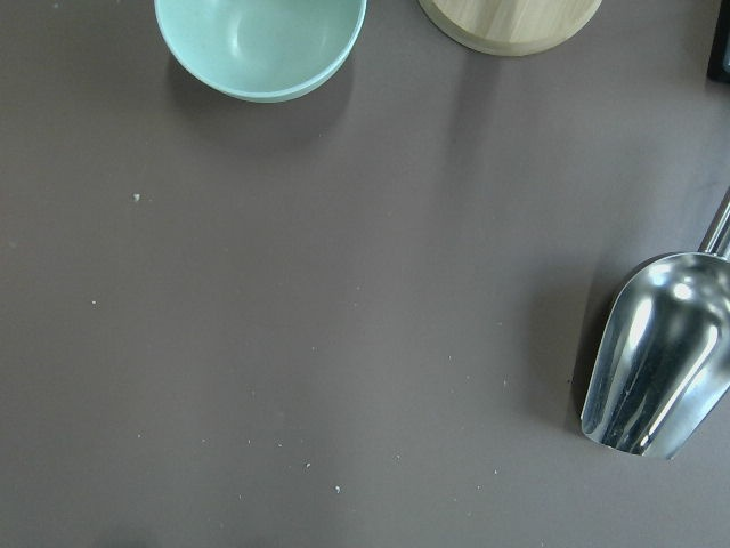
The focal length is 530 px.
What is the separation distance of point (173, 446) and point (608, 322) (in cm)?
31.4

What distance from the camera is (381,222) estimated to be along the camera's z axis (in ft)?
1.258

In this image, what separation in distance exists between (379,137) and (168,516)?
1.029ft

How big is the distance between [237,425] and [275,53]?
27.0 cm

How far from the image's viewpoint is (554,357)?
14.96 inches

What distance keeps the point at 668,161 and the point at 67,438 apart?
0.480m

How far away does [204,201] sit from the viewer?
38.5cm

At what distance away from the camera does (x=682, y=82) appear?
38.4 centimetres

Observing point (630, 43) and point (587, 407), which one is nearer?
point (587, 407)

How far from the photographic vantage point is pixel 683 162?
0.382 m

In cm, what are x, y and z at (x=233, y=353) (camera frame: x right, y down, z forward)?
(-9.6, 5.9, 38.2)

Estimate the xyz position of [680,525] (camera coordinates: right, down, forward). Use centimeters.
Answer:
(22.5, 18.1, 37.6)

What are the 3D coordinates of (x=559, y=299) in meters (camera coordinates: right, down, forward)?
(0.139, 0.020, 0.381)

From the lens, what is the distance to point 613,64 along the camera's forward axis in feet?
1.262

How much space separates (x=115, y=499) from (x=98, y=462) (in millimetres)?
29

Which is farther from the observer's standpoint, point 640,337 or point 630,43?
point 630,43

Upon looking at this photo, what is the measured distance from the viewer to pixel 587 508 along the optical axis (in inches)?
14.83

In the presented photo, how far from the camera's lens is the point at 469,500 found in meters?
0.378

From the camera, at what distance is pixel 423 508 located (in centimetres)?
37.8

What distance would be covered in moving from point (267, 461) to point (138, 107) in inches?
10.80
